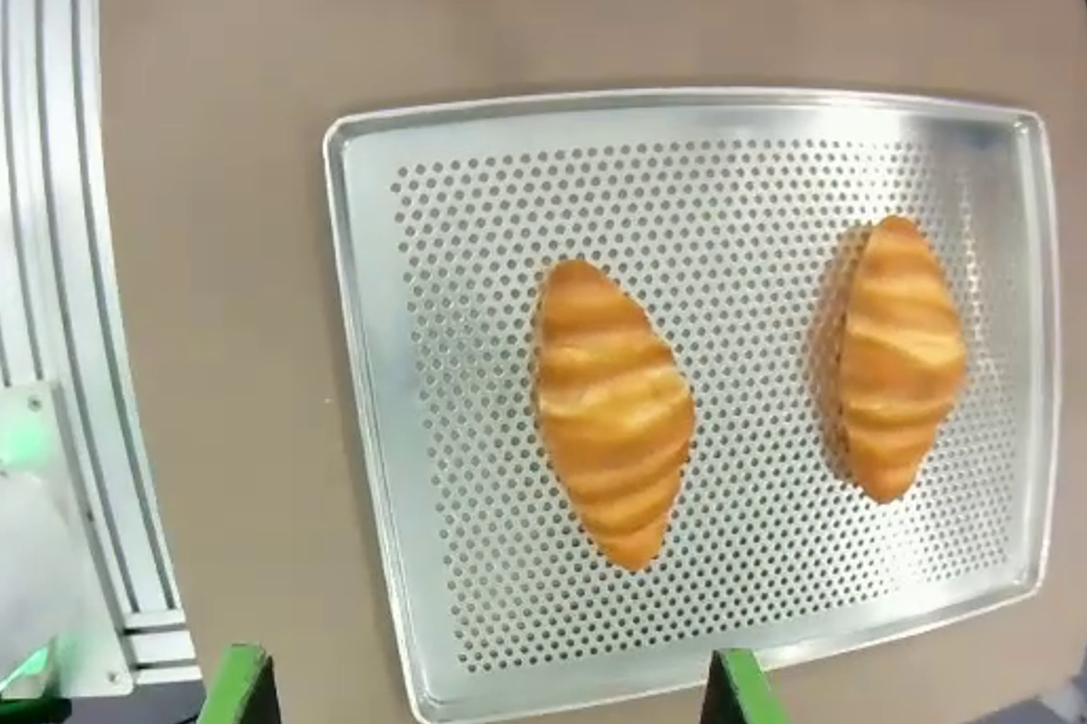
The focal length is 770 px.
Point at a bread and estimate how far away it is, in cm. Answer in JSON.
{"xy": [613, 395], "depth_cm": 31.8}
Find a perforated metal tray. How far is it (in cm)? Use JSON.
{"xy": [720, 201], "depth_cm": 34.9}
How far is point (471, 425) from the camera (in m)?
0.36
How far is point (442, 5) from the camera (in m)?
0.32
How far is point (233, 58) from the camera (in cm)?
31.6
